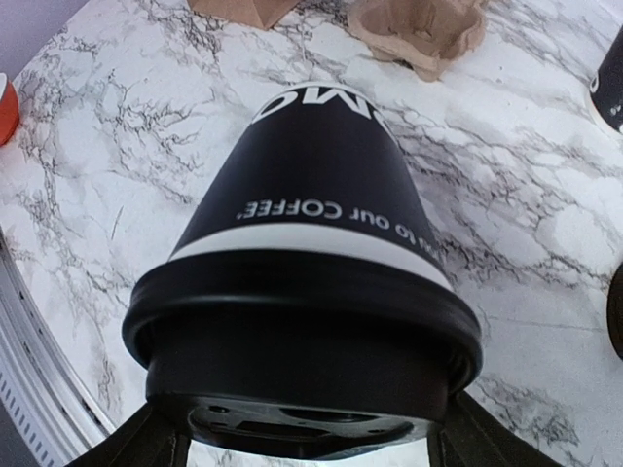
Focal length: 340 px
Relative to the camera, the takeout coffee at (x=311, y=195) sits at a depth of 6.6 cm.
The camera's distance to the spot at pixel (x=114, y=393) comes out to 21.1 cm.
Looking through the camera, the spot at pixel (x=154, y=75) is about 29.3 cm away.
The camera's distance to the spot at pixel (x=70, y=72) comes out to 32.9 cm.
